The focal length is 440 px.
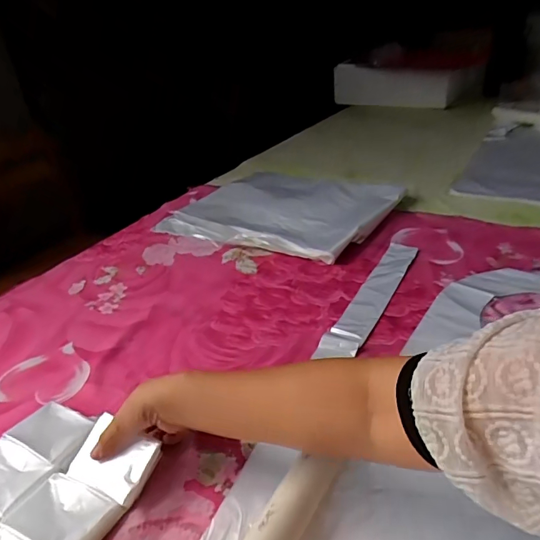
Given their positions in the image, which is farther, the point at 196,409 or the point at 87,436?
the point at 87,436

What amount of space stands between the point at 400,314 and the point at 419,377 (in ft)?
1.23

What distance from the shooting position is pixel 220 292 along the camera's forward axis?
75.1 cm

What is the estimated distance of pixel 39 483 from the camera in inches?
17.67

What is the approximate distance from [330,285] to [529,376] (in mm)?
504

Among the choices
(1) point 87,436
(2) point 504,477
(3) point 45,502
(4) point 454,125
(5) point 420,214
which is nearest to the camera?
(2) point 504,477

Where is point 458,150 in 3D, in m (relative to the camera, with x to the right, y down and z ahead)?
(0.674, -0.426, 1.585)

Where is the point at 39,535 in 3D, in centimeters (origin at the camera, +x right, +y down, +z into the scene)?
(-20.9, 24.0, 40.1)

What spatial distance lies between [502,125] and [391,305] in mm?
882

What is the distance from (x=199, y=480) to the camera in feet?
1.51

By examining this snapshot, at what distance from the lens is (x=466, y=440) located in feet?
0.87

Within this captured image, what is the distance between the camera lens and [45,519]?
1.361 feet

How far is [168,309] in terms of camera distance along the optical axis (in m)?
0.72

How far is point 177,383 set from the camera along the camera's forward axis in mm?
419

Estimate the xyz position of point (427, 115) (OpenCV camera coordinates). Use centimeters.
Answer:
(52.4, -51.1, 147.2)

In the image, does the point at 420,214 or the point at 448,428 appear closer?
the point at 448,428

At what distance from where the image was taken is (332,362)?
0.37 meters

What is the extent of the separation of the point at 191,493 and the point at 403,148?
138.8cm

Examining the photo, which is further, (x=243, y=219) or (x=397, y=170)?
(x=397, y=170)

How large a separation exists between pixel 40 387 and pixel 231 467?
296mm

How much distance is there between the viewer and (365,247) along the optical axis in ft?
2.70

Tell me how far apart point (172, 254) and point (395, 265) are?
421 mm

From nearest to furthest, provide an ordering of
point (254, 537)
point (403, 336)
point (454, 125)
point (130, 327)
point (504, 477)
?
point (504, 477), point (254, 537), point (403, 336), point (130, 327), point (454, 125)
